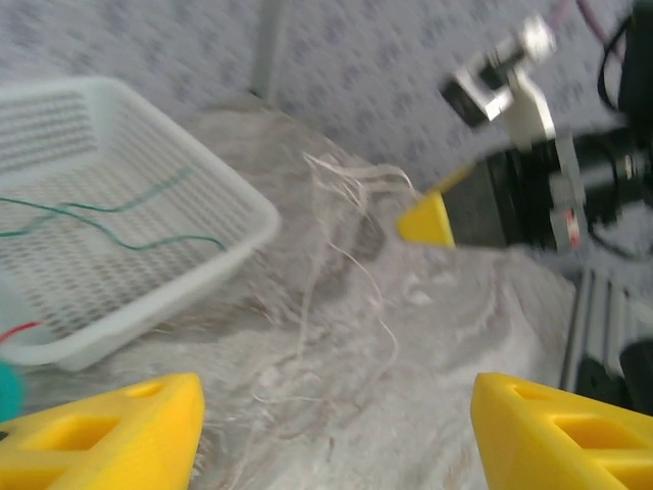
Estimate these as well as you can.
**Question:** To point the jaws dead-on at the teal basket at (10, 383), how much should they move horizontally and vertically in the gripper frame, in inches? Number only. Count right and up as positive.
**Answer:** [-8.0, -4.5]

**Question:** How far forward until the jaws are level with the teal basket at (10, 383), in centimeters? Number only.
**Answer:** 11.6

